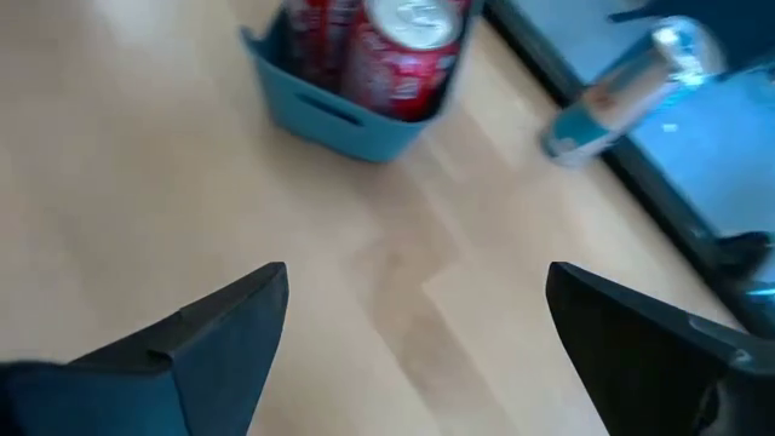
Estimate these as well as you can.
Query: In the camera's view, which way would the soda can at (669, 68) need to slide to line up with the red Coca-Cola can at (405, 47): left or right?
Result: left
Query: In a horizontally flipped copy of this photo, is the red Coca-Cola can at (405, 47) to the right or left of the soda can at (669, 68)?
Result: right
